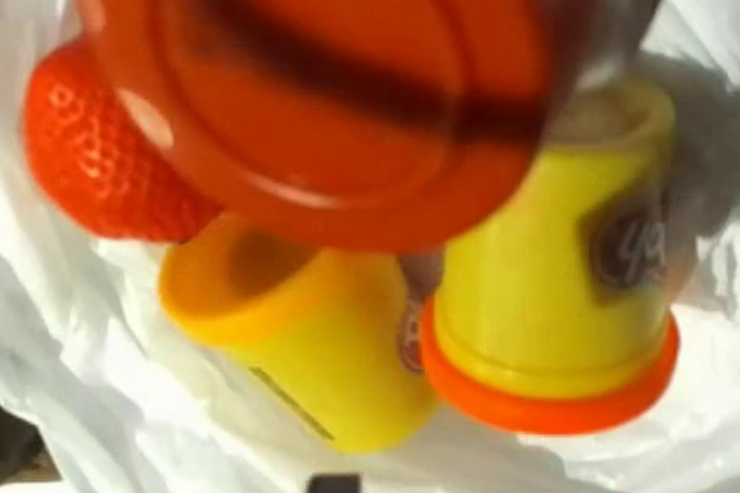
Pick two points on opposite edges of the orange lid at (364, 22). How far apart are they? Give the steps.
Real size ≈ 4.5 cm
Edge pixels: (84, 22), (591, 22)
Size in pixels = 591 - 84 = 507 px
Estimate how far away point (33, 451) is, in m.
0.325
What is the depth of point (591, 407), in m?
0.213
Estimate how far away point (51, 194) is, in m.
0.232
